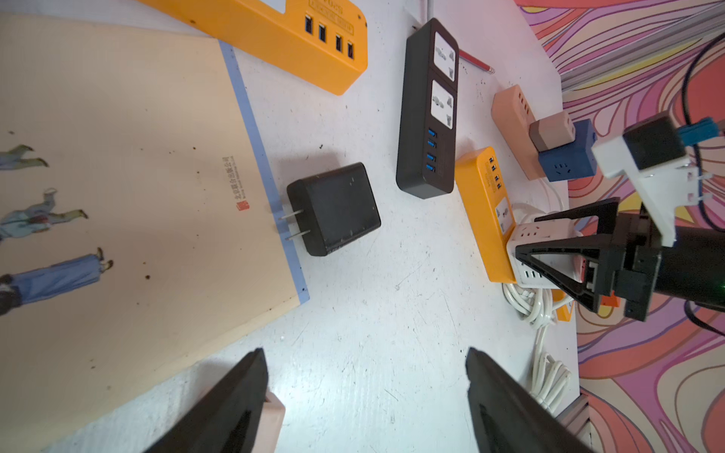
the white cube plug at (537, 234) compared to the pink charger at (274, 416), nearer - The pink charger.
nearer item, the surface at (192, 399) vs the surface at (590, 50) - The surface at (192, 399).
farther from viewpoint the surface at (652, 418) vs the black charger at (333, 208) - The surface at (652, 418).
